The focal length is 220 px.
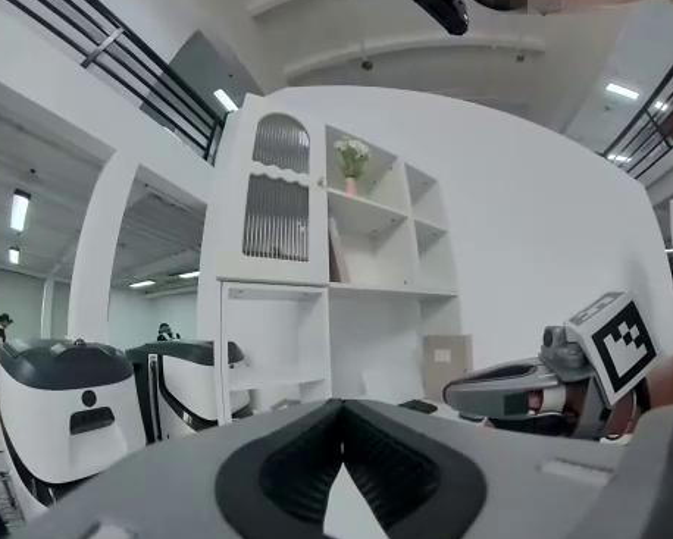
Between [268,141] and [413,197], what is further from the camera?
[413,197]

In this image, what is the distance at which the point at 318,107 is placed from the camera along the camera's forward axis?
6.122 ft

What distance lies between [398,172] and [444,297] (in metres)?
0.619

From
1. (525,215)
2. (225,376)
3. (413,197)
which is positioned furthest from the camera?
(413,197)

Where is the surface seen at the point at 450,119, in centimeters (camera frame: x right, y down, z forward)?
(70.2, -95.3, 118.0)

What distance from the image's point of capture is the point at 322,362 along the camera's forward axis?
572 mm

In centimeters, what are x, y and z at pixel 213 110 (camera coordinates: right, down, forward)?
(-152.1, -203.3, 230.7)

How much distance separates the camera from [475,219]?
39.24 inches

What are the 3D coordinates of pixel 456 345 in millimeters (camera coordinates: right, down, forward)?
(520, 322, 851)

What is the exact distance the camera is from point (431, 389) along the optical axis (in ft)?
3.006

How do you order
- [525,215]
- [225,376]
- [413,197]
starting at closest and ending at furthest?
1. [225,376]
2. [525,215]
3. [413,197]

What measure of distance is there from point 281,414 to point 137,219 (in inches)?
139.34

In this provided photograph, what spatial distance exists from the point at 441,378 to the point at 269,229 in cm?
94.0

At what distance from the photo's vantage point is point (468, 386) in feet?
0.494

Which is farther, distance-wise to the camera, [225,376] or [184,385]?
[184,385]

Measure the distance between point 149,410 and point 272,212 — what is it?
1.230m

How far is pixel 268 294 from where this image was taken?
606 mm

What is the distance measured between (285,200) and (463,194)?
944 mm

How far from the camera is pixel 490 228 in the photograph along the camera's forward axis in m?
0.940

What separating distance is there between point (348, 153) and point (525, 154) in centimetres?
88.6

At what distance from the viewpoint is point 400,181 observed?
0.963 m

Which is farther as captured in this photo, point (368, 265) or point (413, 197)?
point (413, 197)

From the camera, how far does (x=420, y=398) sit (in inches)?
36.94
